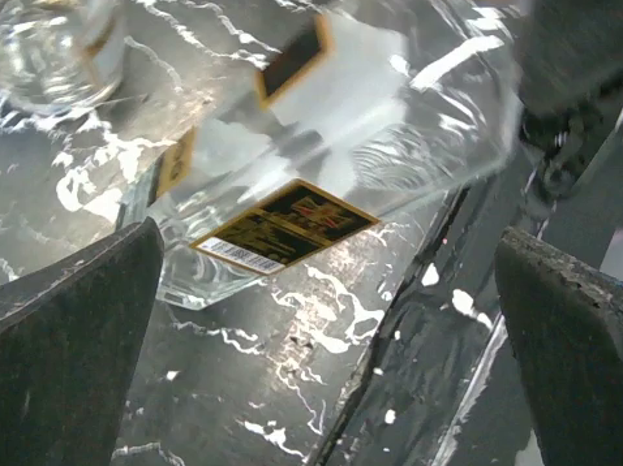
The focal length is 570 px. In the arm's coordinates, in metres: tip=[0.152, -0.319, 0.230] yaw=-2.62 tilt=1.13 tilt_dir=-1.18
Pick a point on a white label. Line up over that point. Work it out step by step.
White label: pixel (240, 257)
Going straight down, the gripper lands at: (264, 264)
Gap right in the picture ≈ -0.011 m
Gap up in the picture ≈ 0.003 m
Picture right, in the arm's axes = (cos(yaw), sin(yaw)) = (cos(-2.62), sin(-2.62)) = (-0.867, -0.498)
Picture up, in the arm's axes = (-sin(yaw), cos(yaw)) = (0.498, -0.867)
Move = gap right × picture right + gap up × picture up = -0.011 × (-0.867, -0.498) + 0.003 × (0.498, -0.867) = (0.011, 0.003) m
Target = tip + move = (0.152, -0.319) + (0.011, 0.003) = (0.163, -0.316) m
Length of the move = √(0.011² + 0.003²) = 0.011 m
Lined up before moving (within 0.02 m)? 0.011 < 0.02, so yes
